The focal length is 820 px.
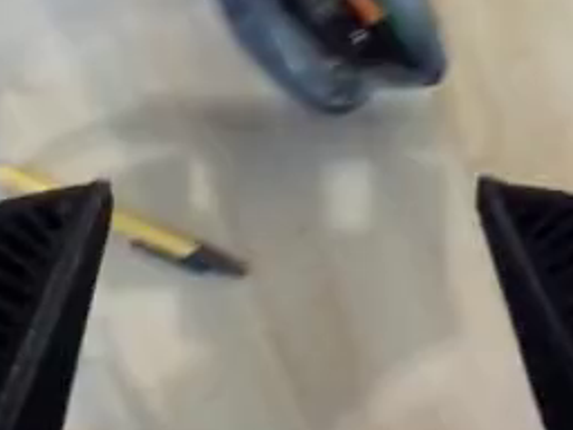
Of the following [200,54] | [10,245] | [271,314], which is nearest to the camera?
[10,245]

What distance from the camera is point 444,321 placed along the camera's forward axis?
0.488 m

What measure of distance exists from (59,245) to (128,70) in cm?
29.5

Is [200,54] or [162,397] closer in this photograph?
[200,54]

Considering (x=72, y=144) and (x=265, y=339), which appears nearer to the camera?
(x=72, y=144)

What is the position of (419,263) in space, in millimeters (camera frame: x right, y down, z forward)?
(77, 27, 479)

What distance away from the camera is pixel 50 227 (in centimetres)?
16.4

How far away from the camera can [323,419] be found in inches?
19.33

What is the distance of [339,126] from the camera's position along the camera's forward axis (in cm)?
45.8

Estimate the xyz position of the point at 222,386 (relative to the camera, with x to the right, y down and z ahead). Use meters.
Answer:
(-0.037, 0.097, 0.480)

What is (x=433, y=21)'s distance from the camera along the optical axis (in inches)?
16.26

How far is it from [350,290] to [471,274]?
7.2 centimetres

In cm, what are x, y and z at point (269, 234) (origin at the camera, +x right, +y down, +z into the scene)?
(-1.0, 1.0, 46.6)

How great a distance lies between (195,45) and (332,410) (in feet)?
0.738

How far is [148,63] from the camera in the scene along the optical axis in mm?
439

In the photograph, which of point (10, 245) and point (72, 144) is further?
point (72, 144)

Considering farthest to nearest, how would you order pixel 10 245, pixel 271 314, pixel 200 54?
pixel 271 314 → pixel 200 54 → pixel 10 245

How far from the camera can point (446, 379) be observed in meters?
0.495

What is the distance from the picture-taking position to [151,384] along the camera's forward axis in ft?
1.560

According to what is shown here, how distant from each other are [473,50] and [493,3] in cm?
2.9

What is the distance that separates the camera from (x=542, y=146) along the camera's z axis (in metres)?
0.475

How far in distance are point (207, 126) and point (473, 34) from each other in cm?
16.0

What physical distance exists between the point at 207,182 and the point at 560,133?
20.7 cm
